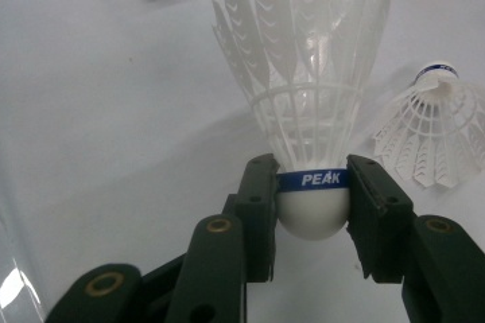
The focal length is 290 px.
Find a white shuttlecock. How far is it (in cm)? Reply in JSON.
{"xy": [442, 137], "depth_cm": 17.7}
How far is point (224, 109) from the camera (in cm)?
15.7
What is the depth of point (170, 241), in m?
0.127
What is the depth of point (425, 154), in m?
0.178
